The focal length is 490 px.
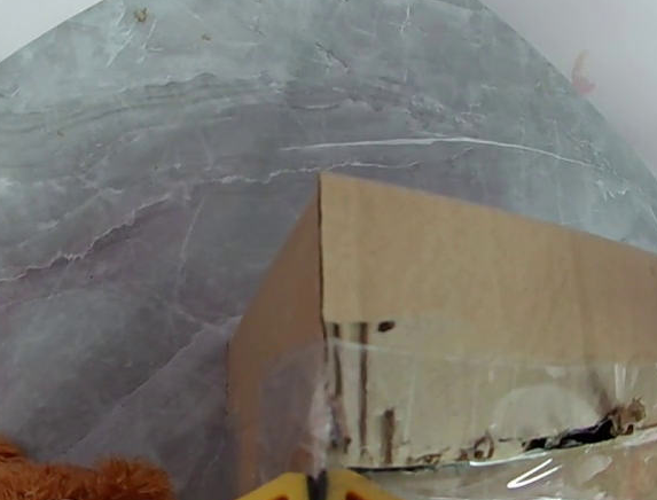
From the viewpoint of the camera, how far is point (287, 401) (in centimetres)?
10.8

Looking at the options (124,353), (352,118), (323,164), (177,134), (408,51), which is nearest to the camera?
(124,353)

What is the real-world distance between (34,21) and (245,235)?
229 mm

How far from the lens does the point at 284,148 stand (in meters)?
0.312

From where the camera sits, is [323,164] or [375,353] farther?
[323,164]

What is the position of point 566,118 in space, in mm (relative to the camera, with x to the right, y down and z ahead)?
(251, -138, 447)

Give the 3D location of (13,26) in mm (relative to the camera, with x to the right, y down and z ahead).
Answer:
(-221, -158, 253)

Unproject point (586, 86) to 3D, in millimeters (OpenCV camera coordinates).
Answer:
(338, -213, 533)

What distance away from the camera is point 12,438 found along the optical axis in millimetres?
190

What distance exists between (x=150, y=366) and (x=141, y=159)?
0.408ft

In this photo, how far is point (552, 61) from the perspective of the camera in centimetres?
54.1

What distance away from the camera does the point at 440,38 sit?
422 mm

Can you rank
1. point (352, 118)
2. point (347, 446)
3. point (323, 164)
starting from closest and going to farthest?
point (347, 446) < point (323, 164) < point (352, 118)

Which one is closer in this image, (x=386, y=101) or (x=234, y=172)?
(x=234, y=172)

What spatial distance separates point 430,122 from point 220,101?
0.164 metres

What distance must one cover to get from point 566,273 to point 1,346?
0.849 feet

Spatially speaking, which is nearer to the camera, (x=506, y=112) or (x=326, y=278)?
(x=326, y=278)

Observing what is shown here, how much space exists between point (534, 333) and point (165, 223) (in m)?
0.213

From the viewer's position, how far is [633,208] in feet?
1.420

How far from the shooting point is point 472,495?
0.098 meters

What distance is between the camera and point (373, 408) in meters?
0.096

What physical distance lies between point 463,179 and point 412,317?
27.0cm

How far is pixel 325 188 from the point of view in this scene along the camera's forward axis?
112 millimetres
